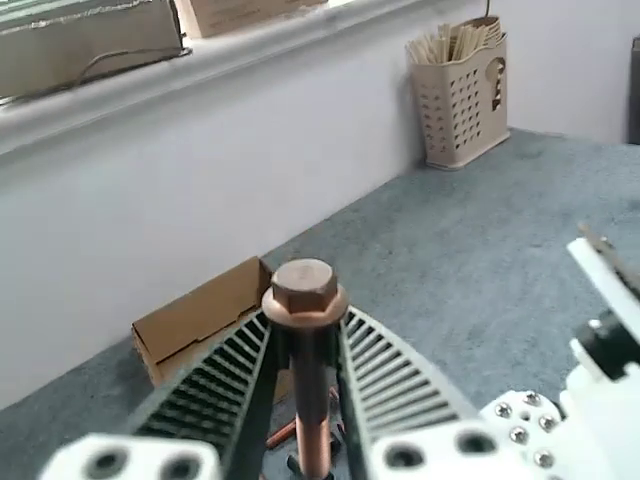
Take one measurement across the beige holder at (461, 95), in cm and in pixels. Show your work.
Actual size ≈ 14.0 cm
Edge pixels: (419, 111), (506, 97)
Apparent size = √((506 - 419)² + (111 - 97)²) = 88 px
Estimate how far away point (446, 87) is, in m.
0.629
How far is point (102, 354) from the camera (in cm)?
51.8
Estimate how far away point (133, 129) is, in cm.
47.3
